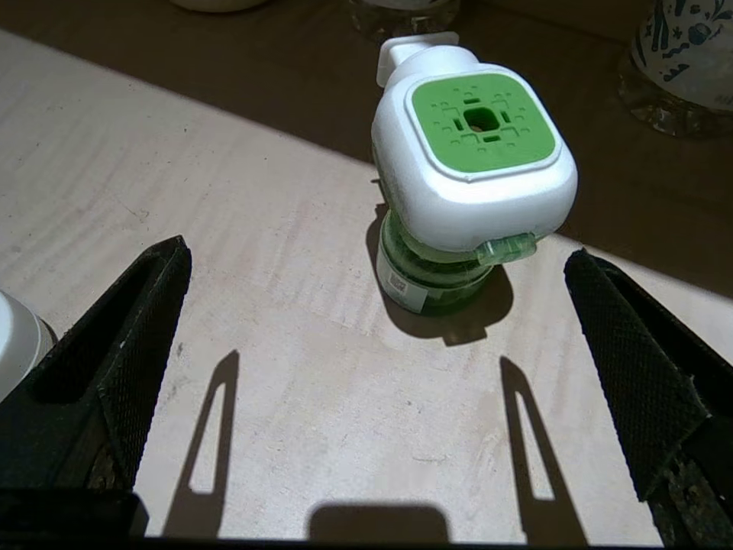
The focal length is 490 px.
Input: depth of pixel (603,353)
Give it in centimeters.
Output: 10.3 cm.
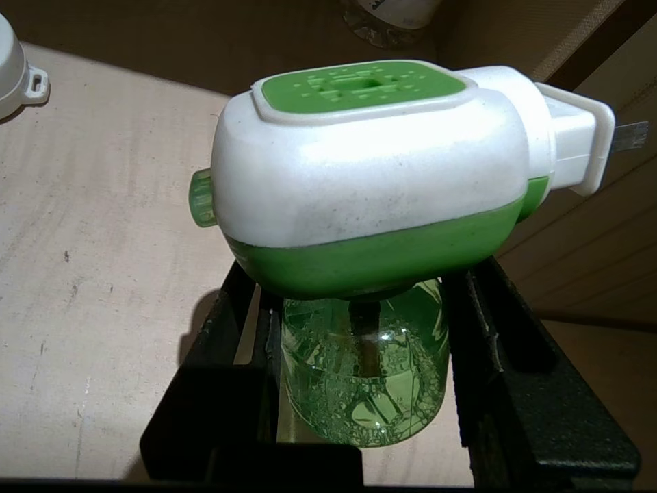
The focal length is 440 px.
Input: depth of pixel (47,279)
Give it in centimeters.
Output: 18.1 cm.
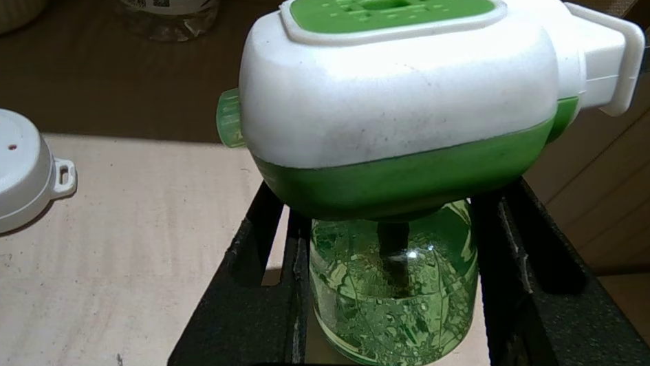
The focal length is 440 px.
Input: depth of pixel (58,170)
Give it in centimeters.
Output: 21.7 cm.
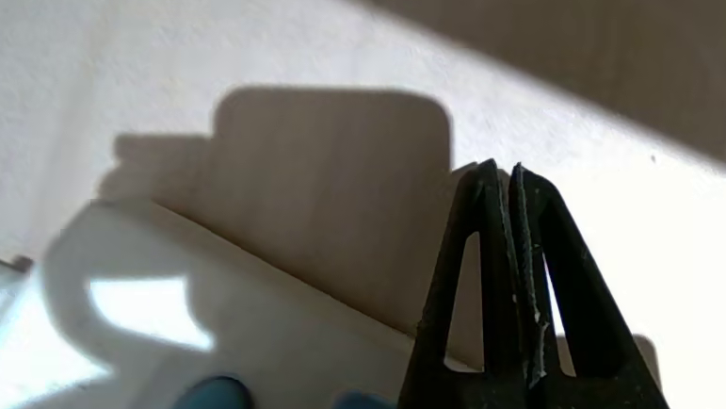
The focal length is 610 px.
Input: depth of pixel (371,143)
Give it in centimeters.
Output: 13.5 cm.
